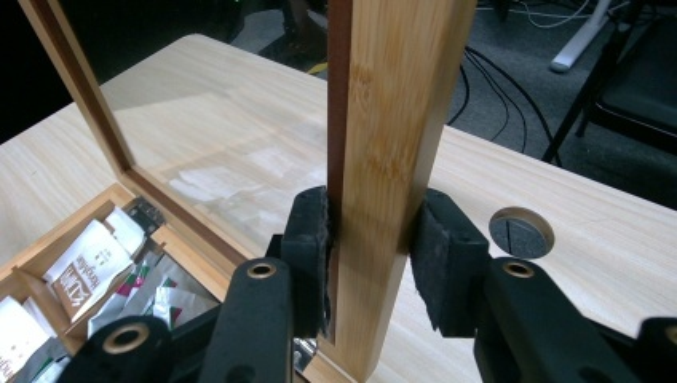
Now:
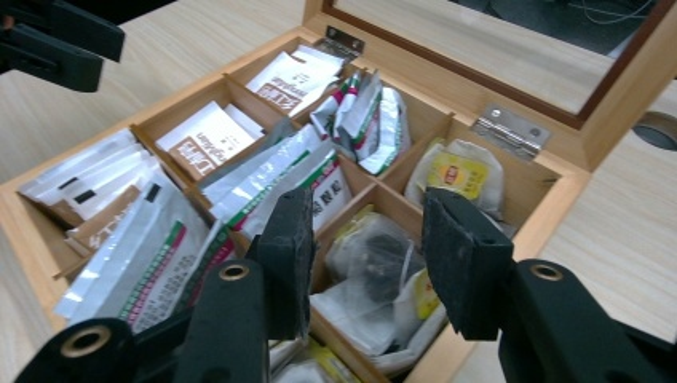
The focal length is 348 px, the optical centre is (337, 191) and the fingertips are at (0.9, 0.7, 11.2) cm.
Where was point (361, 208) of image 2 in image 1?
out of view
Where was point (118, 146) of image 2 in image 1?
out of view
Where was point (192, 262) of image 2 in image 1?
out of view
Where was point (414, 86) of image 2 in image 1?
[202, 266]
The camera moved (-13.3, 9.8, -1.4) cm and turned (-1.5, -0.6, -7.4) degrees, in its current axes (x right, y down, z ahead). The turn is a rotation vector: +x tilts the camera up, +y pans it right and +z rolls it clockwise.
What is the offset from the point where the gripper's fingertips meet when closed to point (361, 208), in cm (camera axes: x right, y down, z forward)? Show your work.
Same point in image 1: out of view, so can't triangulate
Depth ≈ 18.1 cm
Right of the camera = (x - centre x) · depth / focal length = (361 - 337) · 18.1 / 348 = 1.2 cm
Down from the camera = (y - centre y) · depth / focal length = (208 - 191) · 18.1 / 348 = 0.9 cm
From the fingertips = (right, down, depth) - fingertips = (1.2, 0.9, 18.1) - (0.9, 0.7, 11.2) = (0.3, 0.2, 6.9) cm
Between the fingers? no
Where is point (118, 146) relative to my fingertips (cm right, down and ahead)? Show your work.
Same point in image 1: out of view, so can't triangulate
Depth ≈ 20.7 cm
Right of the camera = (x - centre x) · depth / focal length = (118 - 337) · 20.7 / 348 = -13.0 cm
Down from the camera = (y - centre y) · depth / focal length = (146 - 191) · 20.7 / 348 = -2.7 cm
From the fingertips = (right, down, depth) - fingertips = (-13.0, -2.7, 20.7) - (0.9, 0.7, 11.2) = (-13.9, -3.4, 9.5) cm
Between the fingers? no
